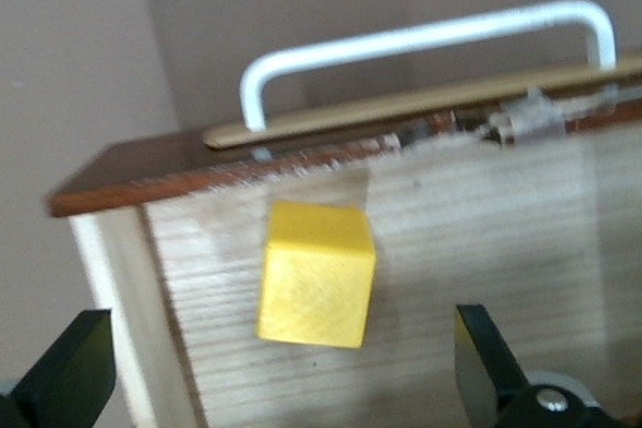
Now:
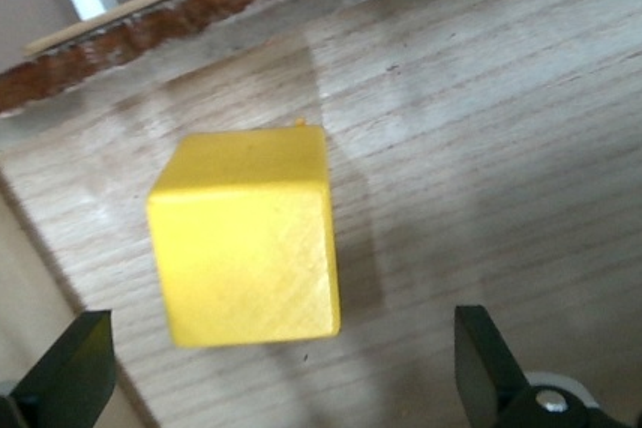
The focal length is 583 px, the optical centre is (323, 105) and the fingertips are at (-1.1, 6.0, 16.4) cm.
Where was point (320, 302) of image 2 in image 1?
[353, 326]
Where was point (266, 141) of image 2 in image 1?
[333, 217]
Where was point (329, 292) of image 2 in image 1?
[360, 320]
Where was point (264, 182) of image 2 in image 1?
[338, 246]
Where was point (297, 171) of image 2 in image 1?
[357, 243]
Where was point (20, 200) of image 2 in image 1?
[150, 220]
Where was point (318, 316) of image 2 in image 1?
[350, 334]
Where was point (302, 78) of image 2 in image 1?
[358, 179]
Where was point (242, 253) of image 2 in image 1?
[315, 286]
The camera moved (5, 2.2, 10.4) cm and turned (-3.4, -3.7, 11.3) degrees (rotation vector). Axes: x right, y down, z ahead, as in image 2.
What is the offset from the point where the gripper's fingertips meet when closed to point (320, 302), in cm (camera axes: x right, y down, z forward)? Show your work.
Match in image 1: (353, 326)
Lens distortion: small
Corrected for the turn = (353, 326) rotated by (3.4, 3.7, -11.3) degrees = (429, 275)
Shift in x = 429 - 320 = 109 px
Pixels from centre = 429 - 323 = 106 px
Depth = (focal length × move right - pixels from centre × move ahead) / shift = (583 × 5 - 106 × 10.4) / 109 = (2915 - 1102.4) / 109 = 1812.6 / 109 = 16.6 cm
Right of the camera = (x - centre x) × depth / focal length = (320 - 323) × 16.6 / 583 = -0.1 cm
Down from the camera = (y - centre y) × depth / focal length = (302 - 105) × 16.6 / 583 = 5.6 cm
Offset = (right, down, depth) - fingertips = (-0.1, 5.6, 16.6) - (-1.1, 6.0, 16.4) = (1.0, -0.4, 0.2) cm
Would the fingertips close on that exact spot? yes
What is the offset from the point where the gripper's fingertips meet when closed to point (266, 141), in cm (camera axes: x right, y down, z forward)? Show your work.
Match in image 1: (333, 217)
Lens distortion: small
Corrected for the turn = (333, 217) rotated by (3.4, 3.7, -11.3) degrees = (389, 174)
Shift in x = 389 - 266 = 123 px
Pixels from centre = 389 - 323 = 66 px
Depth = (focal length × move right - pixels from centre × move ahead) / shift = (583 × 5 - 66 × 10.4) / 123 = (2915 - 686.4) / 123 = 2228.6 / 123 = 18.1 cm
Right of the camera = (x - centre x) × depth / focal length = (266 - 323) × 18.1 / 583 = -1.8 cm
Down from the camera = (y - centre y) × depth / focal length = (141 - 105) × 18.1 / 583 = 1.1 cm
Offset = (right, down, depth) - fingertips = (-1.8, 1.1, 18.1) - (-1.1, 6.0, 16.4) = (-0.7, -4.9, 1.7) cm
Would the fingertips close on that exact spot? no
